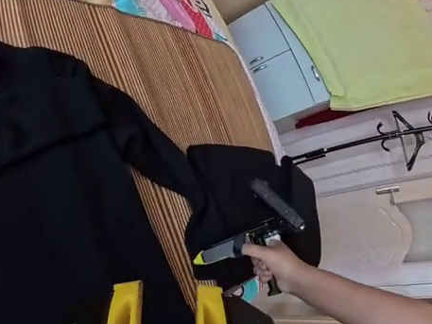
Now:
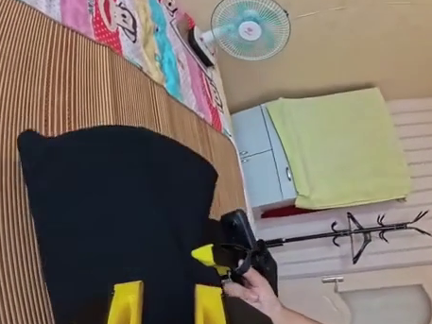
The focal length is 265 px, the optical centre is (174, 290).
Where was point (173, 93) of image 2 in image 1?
[128, 10]
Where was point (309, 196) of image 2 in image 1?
[345, 97]
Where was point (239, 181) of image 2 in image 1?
[250, 93]
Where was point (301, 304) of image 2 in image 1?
[355, 221]
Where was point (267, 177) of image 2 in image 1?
[291, 81]
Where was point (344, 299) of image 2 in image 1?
[403, 212]
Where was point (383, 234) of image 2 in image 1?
out of view
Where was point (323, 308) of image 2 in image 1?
[380, 224]
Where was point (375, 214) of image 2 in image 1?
[425, 111]
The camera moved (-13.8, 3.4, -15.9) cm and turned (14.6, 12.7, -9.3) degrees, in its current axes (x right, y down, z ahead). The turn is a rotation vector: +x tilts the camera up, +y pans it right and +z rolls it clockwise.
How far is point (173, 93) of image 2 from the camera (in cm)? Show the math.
Match in image 1: (128, 10)
Lens distortion: too large to triangulate
Estimated depth ≈ 81.8 cm
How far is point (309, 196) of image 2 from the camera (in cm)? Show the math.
Match in image 1: (345, 97)
Lens distortion: too large to triangulate
Estimated depth ≈ 199.5 cm
